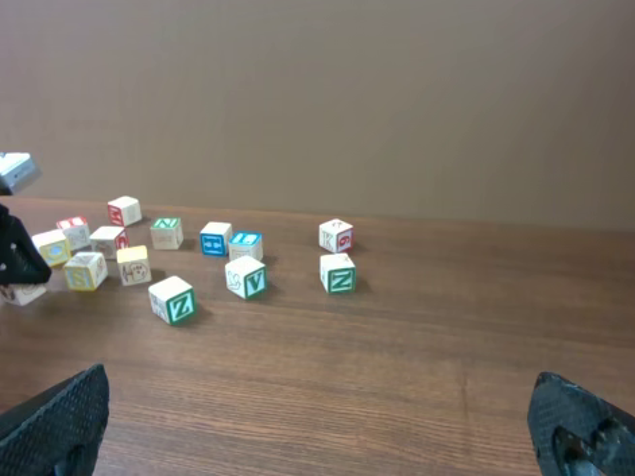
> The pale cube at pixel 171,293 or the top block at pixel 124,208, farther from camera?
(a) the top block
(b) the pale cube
a
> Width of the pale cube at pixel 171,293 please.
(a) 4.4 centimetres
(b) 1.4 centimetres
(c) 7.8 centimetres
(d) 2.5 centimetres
a
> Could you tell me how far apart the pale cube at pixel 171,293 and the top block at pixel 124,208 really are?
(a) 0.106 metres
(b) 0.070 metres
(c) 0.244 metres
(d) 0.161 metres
c
